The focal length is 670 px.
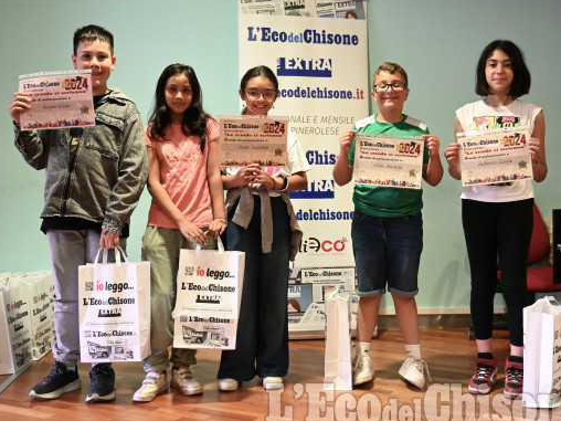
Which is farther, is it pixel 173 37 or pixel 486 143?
pixel 173 37

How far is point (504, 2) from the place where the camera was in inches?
177

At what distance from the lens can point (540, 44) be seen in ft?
14.8

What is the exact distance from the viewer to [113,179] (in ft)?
9.57

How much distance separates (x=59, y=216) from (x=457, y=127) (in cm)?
182

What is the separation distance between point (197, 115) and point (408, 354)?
57.9 inches

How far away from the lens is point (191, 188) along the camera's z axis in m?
2.93

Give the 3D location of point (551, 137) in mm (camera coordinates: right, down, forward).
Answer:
(1847, -497, 4572)

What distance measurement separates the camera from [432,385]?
3.10 metres

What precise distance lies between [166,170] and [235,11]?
71.5 inches

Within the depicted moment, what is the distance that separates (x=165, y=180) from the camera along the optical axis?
2.95 m

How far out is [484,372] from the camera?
3.03m

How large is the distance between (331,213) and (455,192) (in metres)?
0.91

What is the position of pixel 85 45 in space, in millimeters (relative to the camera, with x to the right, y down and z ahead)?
(-819, -692, 2820)

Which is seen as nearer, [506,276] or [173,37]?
[506,276]

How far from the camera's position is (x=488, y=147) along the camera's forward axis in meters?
2.89

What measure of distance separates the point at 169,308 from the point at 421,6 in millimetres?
2751

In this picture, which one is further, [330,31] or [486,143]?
[330,31]

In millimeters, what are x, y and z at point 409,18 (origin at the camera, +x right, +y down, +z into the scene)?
(857, -1280, 4464)

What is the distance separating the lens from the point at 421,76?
450cm

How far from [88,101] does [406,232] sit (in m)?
1.49
